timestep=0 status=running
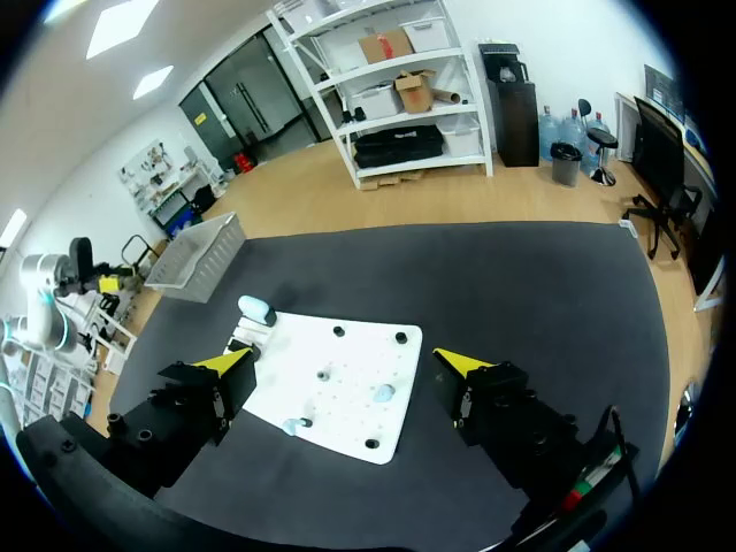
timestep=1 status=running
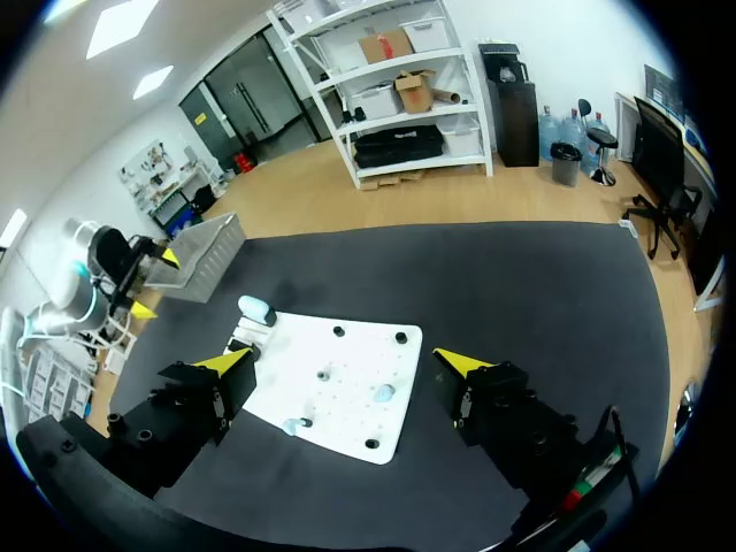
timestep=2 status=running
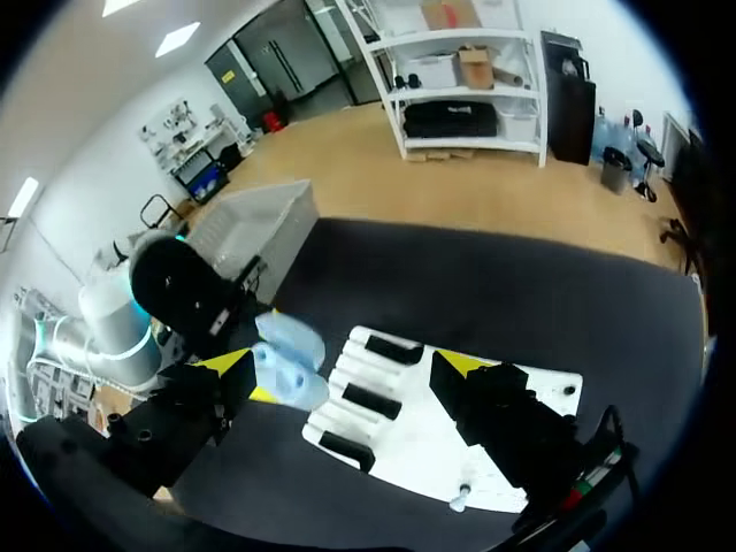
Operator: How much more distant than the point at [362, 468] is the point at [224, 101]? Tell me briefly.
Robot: 3.156 m more distance.
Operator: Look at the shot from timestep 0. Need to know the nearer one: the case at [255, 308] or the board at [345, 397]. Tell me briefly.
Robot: The board is in front.
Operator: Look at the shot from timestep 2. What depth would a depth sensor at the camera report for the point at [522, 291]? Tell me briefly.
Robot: I'd say 0.249 m.
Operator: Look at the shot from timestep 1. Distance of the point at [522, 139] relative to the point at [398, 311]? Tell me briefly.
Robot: My estimate is 1.940 m.
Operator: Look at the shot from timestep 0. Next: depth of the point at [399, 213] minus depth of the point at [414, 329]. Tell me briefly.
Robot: Roughly 1.395 m.
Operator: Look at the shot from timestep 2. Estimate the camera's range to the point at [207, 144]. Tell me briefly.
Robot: 3.174 m.
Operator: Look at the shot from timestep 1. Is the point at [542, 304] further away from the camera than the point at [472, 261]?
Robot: No.
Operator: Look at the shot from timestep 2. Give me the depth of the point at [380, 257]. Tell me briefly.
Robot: That's 0.365 m.
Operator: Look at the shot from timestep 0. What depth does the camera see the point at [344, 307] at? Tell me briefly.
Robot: 0.337 m.
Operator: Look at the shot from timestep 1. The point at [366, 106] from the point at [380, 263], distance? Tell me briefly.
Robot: Somewhere around 1.615 m.
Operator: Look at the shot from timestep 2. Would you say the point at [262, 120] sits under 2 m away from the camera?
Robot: No.
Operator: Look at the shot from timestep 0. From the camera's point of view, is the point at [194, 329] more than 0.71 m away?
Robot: No.
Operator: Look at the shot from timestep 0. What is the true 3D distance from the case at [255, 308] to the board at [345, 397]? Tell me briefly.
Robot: About 0.178 m.
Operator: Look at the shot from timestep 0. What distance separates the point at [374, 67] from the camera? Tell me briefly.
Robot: Maybe 1.225 m.
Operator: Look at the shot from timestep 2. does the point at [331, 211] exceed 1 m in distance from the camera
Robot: Yes.
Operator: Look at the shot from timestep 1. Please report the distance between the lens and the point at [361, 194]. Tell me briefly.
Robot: It's about 2.010 m away.
